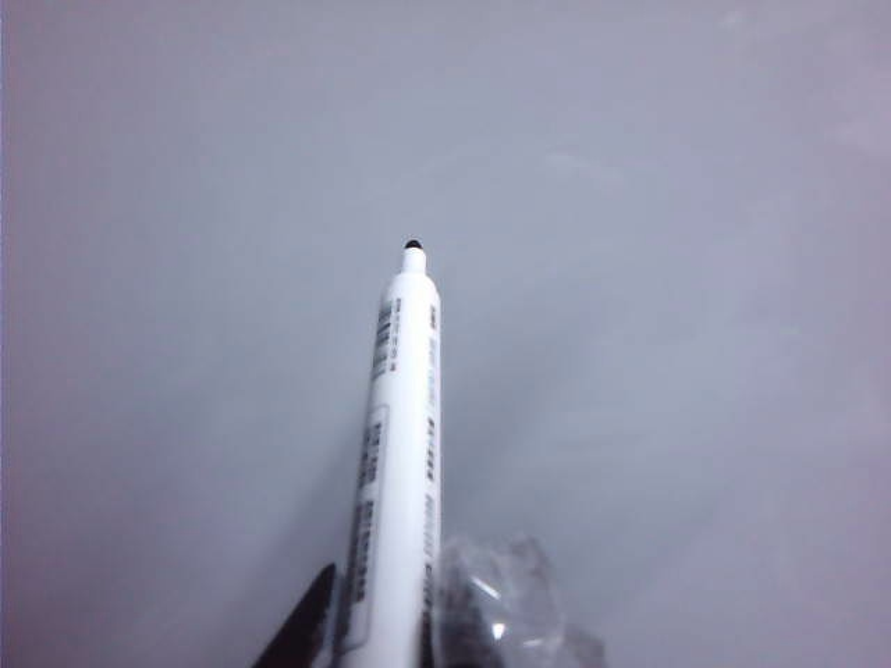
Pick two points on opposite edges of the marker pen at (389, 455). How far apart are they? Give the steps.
Actual size ~ 1.3 cm
Endpoints: (362, 452), (440, 463)
Size in pixels = sqrt((440 - 362)**2 + (463 - 452)**2) = 79 px
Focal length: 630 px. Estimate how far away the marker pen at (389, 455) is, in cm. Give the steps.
Depth = focal length * actual size / size in pixels = 630 * 1.3 / 79 = 10.4 cm
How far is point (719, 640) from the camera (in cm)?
28.6
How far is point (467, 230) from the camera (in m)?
0.249
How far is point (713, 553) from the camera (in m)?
0.268
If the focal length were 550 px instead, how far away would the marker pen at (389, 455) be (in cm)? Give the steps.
Depth = focal length * actual size / size in pixels = 550 * 1.3 / 79 = 9.1 cm
